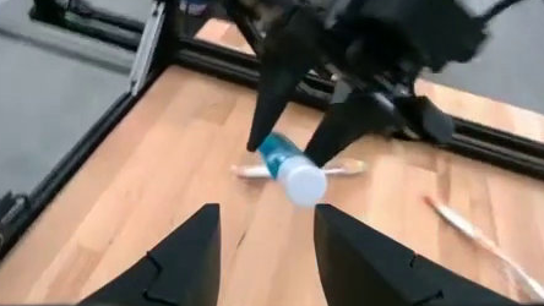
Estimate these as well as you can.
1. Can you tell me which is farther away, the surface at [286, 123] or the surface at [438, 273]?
The surface at [286, 123]
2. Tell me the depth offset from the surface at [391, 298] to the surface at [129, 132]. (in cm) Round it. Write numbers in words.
Fifty centimetres
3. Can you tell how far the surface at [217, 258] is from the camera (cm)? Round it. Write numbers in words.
Nine centimetres
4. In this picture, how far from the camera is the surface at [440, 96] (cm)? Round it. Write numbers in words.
Seventy-seven centimetres
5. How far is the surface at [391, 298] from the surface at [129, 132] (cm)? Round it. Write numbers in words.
Fifty-five centimetres
